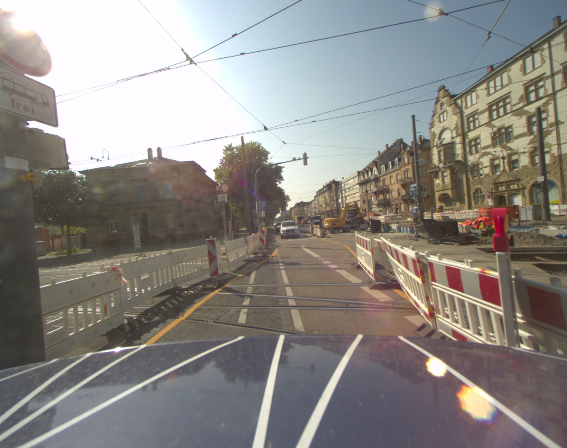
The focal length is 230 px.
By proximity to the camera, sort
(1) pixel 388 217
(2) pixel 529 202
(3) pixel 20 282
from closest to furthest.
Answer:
(3) pixel 20 282
(2) pixel 529 202
(1) pixel 388 217

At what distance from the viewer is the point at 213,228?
39546 millimetres

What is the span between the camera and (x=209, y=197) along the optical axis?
39.7m

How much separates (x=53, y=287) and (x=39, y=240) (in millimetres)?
25190

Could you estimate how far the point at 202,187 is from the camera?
35.0 m

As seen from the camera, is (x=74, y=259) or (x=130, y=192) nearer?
(x=74, y=259)

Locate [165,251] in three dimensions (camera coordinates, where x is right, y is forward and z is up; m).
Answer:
(-9.92, 19.26, -2.28)

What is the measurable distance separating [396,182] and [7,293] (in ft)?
199

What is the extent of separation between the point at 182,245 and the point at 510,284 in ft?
82.4

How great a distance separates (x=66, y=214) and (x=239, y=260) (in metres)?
22.4

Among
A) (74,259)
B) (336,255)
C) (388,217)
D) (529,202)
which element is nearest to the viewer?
(336,255)

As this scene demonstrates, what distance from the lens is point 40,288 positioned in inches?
344

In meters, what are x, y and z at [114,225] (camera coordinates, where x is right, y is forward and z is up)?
(-21.71, 29.42, -0.12)

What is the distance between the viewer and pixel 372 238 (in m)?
19.4

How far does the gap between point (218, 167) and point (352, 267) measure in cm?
4118

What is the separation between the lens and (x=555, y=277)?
5.87m

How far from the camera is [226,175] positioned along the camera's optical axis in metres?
39.3

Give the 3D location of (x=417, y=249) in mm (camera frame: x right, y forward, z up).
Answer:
(6791, 11793, -1276)

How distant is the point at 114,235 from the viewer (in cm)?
2906

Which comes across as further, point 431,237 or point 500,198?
point 500,198

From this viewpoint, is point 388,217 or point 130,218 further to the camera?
point 388,217

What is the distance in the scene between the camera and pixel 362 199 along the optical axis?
74.6 m

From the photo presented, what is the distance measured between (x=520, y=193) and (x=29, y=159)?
40.5m
